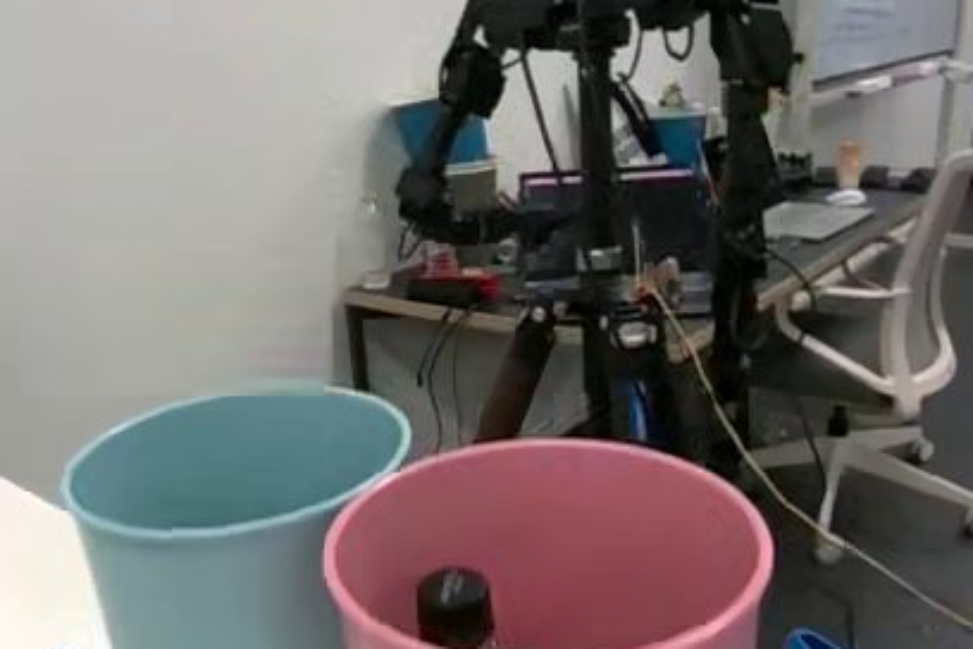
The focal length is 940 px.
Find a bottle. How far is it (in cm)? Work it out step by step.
Location: (451, 604)
Edge pixels: (418, 619), (491, 610)
Apparent span = √((491 - 418)² + (619 - 610)²) = 74 px
Real span ≈ 2.9 cm
Depth = focal length × real span / apparent span = 940 × 2.9 / 74 = 36.8 cm
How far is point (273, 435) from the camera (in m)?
0.526
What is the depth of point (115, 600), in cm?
40.6
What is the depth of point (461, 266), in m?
2.028
